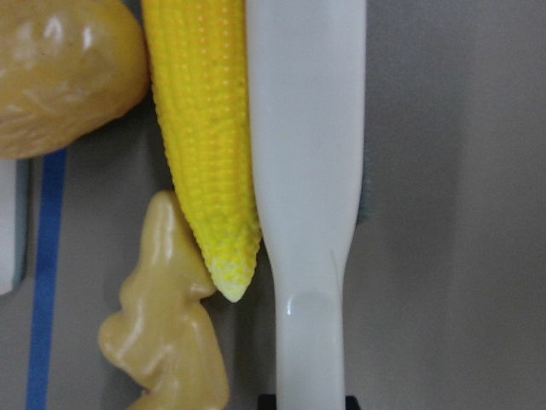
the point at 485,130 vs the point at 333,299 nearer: the point at 333,299
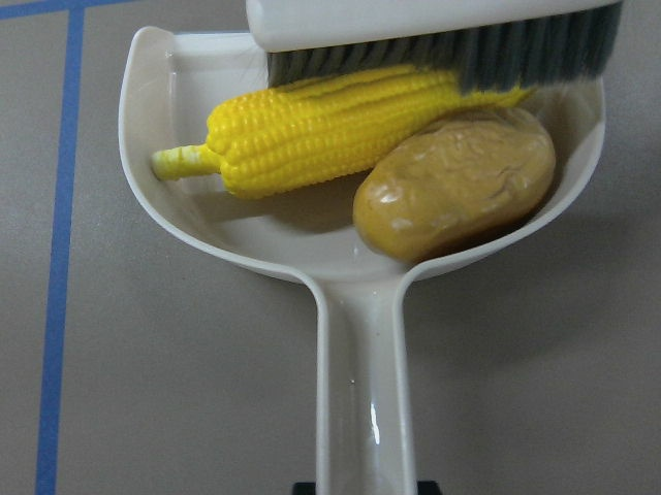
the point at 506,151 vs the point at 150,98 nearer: the point at 506,151
